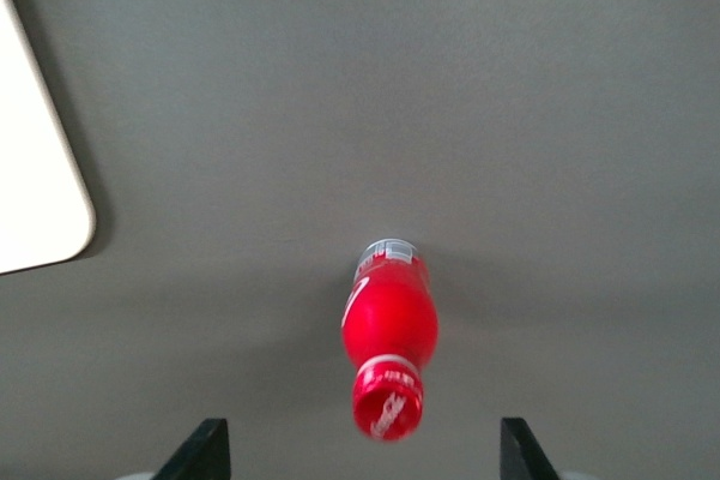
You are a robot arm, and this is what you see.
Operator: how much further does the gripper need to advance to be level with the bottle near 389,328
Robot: roughly 5.3 cm
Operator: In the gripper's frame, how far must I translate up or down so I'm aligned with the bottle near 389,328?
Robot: up 2.0 cm
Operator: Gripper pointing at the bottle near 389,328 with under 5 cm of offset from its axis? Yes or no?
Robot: yes
